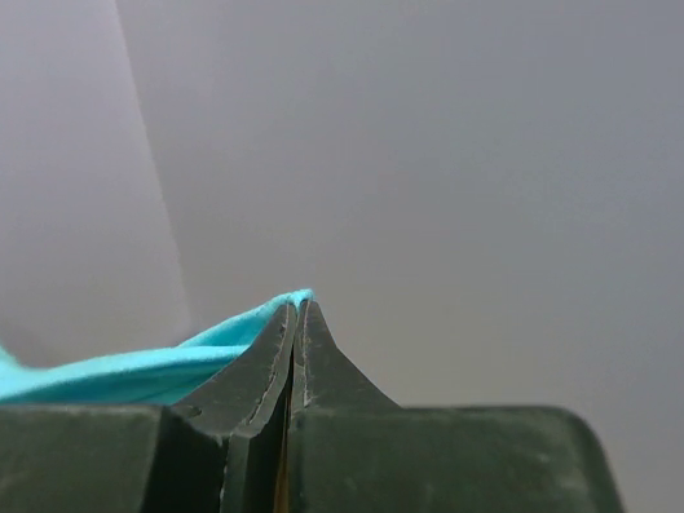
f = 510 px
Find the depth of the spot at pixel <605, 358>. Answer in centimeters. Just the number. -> 59.1
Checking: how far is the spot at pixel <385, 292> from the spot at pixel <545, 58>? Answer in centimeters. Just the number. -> 38.0
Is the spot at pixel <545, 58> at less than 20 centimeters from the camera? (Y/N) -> N.
